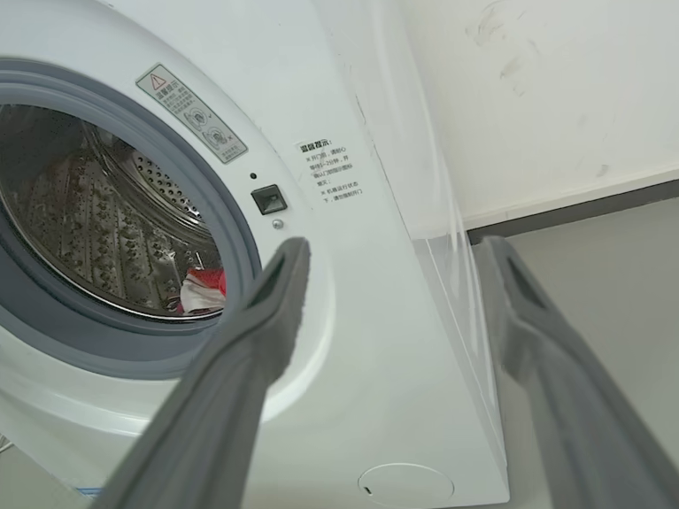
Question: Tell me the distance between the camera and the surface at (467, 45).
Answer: 77.4cm

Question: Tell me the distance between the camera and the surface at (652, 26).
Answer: 67.5cm

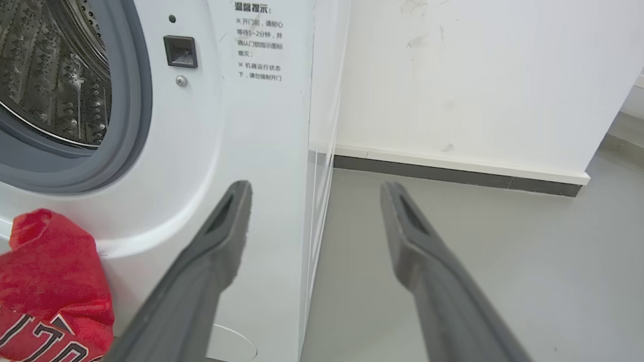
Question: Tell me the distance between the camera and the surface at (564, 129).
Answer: 80.3cm

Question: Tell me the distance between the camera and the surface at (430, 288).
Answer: 7.6cm

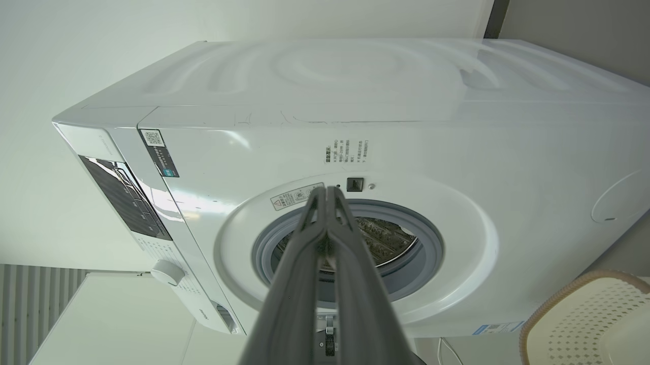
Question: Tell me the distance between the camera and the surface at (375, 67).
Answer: 43.1cm

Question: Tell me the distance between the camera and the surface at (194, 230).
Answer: 36.9cm

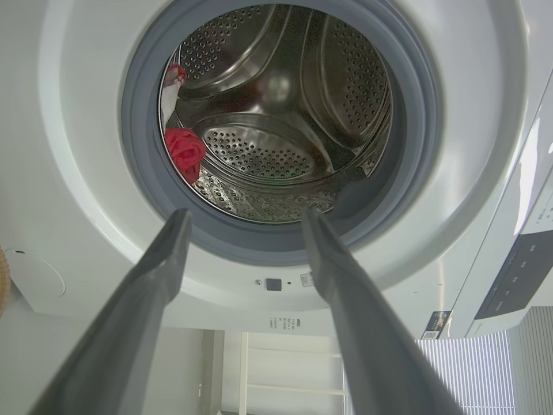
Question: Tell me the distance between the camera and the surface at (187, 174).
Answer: 49.9cm

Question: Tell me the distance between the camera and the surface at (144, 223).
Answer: 38.1cm

